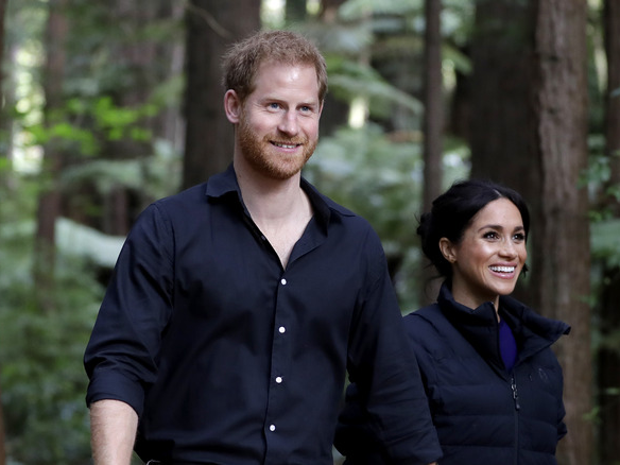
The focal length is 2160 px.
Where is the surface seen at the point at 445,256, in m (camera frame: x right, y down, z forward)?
(0.55, 0.10, 8.82)

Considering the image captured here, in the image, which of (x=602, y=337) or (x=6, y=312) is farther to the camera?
(x=6, y=312)

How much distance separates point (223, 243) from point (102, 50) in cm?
3178

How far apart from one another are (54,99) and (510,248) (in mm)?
27038

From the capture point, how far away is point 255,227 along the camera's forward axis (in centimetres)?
683

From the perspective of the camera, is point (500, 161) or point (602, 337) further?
point (500, 161)

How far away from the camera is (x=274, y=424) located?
6.61 m

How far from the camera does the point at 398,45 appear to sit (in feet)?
107

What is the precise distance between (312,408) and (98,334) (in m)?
0.77

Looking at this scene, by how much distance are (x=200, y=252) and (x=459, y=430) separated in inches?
66.2

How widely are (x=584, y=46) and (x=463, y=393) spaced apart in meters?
6.88

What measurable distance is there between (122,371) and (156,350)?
25 centimetres

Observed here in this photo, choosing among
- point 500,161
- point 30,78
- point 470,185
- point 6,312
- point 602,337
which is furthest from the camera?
point 30,78

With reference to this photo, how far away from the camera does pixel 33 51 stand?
7860 cm

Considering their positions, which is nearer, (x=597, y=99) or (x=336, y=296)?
(x=336, y=296)

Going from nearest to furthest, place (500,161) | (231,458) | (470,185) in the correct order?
(231,458) → (470,185) → (500,161)

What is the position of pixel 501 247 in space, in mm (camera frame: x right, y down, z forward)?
(758, 61, 8521)

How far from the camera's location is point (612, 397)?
780 inches

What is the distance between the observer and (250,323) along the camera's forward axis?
660 cm

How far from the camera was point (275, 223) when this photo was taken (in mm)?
6991

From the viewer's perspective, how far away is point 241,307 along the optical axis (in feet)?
21.6

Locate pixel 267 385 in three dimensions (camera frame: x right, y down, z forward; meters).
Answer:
(-0.13, 0.47, 6.63)

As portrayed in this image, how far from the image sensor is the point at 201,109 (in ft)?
68.3
